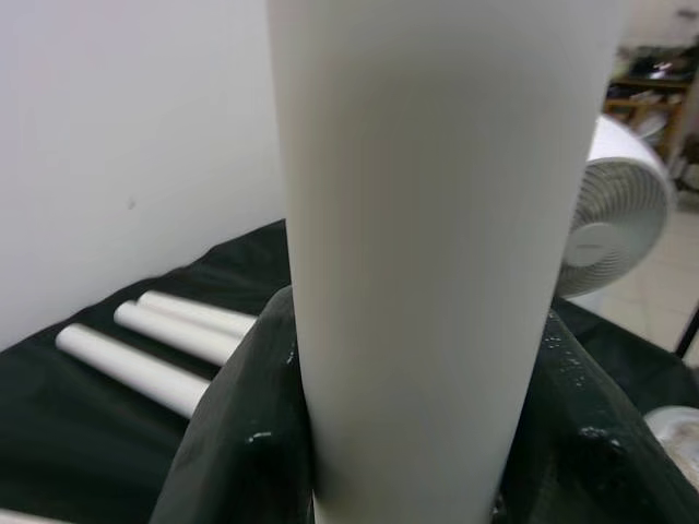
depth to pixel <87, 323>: 46.4 centimeters
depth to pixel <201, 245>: 60.2 centimeters
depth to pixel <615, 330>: 54.5 centimeters
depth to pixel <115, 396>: 38.0 centimeters
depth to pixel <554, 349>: 6.4 centimeters
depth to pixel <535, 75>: 4.7 centimeters
